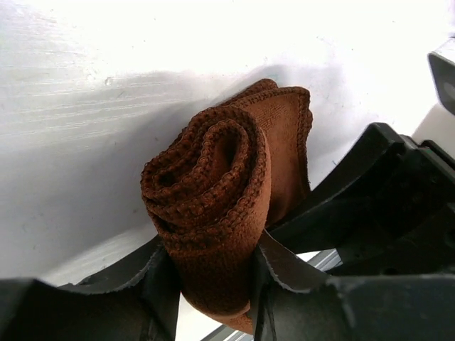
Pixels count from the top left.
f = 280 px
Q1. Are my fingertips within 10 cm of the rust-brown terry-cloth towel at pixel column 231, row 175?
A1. yep

